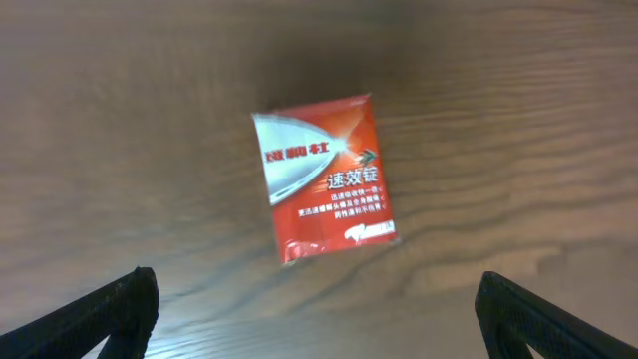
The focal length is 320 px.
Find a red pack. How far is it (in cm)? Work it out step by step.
Location: (317, 138)
Opposite edges: (310, 105), (338, 249)
Size in the image = √((338 - 310)² + (249 - 105)²) = 147 px
Real size ≈ 8.4 cm
Depth = focal length × real size / size in the image = 320 × 8.4 / 147 = 18.3 cm
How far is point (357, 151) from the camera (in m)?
0.185
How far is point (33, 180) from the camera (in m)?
0.196
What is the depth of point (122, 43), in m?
0.206
